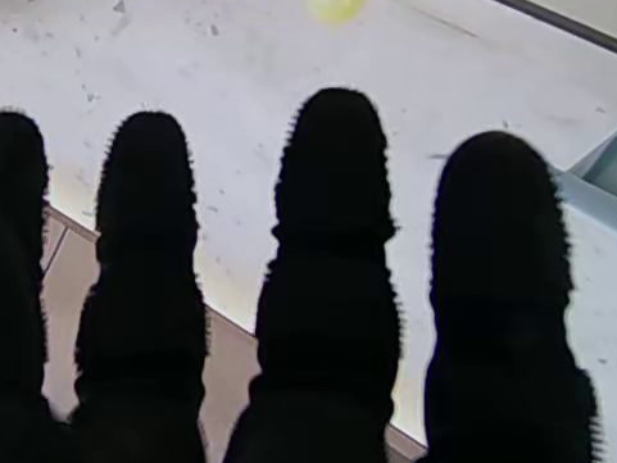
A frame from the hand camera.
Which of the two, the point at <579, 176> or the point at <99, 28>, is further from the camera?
The point at <99, 28> is the farther one.
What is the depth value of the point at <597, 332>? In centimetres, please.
That's 56.5 centimeters.
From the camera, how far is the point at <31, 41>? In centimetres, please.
About 58.2 centimeters from the camera.
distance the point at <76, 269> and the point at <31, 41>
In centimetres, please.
~21.3 centimeters
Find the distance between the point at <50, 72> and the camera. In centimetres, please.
Its depth is about 58.5 centimeters.
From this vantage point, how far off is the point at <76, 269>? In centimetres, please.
62.5 centimeters from the camera.
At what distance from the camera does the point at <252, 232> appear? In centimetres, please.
59.3 centimeters from the camera.
